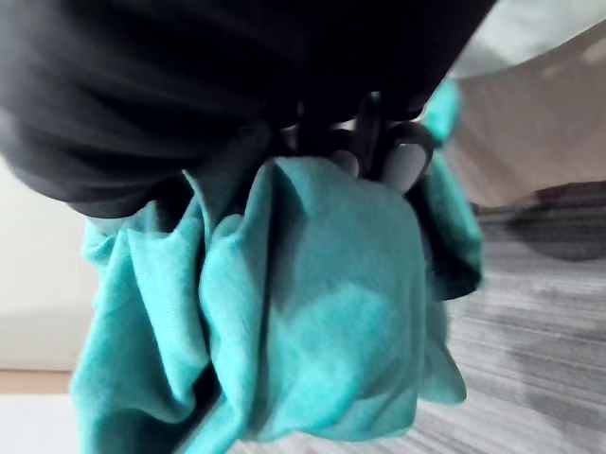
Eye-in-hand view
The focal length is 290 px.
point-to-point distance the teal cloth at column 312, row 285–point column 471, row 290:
6.6 cm
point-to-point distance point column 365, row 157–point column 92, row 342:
9.0 cm
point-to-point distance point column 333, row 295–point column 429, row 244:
5.3 cm
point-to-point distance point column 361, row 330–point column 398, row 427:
2.9 cm
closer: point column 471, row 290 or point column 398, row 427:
point column 398, row 427
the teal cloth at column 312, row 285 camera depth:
6.4 cm
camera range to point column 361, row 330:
6.4 cm
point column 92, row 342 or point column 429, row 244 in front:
point column 92, row 342
